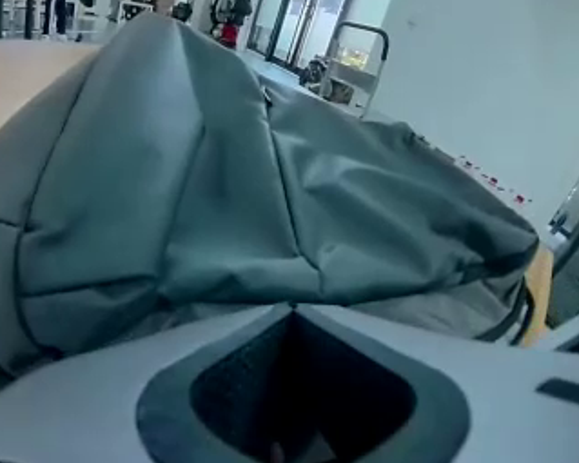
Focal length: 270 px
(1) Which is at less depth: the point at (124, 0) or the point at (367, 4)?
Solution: Looks like the point at (367, 4).
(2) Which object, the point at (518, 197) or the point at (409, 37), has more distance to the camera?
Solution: Looks like the point at (409, 37).
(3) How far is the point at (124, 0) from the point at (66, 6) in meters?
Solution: Just about 5.80 metres.
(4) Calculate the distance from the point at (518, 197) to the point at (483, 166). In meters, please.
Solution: approx 0.45 metres
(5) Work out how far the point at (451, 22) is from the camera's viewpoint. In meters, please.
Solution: Maybe 1.91 metres.
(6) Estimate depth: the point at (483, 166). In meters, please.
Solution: Approximately 2.14 metres.
